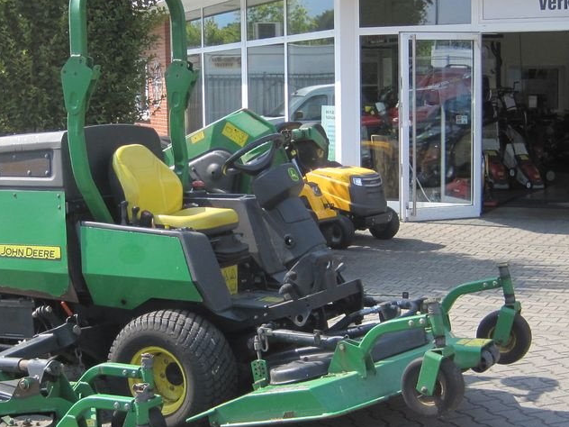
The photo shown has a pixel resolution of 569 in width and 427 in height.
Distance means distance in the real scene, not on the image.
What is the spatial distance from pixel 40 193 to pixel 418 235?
728cm

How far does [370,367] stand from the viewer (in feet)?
16.6

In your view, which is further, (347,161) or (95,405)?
(347,161)

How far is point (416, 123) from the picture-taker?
13.2 meters

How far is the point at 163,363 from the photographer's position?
5560 millimetres

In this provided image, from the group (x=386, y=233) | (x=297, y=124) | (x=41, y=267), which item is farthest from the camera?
(x=386, y=233)

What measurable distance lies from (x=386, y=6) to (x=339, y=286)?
812 centimetres

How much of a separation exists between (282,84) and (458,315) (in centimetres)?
740

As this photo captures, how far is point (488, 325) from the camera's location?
5964 mm

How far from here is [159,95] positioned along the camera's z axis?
36.6 ft

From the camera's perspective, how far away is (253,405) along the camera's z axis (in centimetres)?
507

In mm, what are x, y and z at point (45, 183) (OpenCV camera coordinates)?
(-1336, -169, 5789)

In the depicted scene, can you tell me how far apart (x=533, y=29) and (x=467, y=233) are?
2.70 m

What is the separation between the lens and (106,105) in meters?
10.4

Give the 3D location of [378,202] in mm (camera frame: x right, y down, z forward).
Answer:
(1026, -122, 11566)

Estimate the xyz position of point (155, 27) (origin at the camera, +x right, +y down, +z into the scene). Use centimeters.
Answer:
(-134, -193, 1084)

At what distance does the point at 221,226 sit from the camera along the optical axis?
5950mm

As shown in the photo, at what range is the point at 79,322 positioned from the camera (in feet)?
20.0

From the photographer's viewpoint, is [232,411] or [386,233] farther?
[386,233]

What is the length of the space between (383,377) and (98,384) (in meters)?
1.66

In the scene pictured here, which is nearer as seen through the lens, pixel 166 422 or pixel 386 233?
pixel 166 422

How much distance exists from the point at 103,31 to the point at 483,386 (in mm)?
5473

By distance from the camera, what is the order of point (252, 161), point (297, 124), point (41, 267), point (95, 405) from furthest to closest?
point (297, 124) > point (252, 161) > point (41, 267) > point (95, 405)
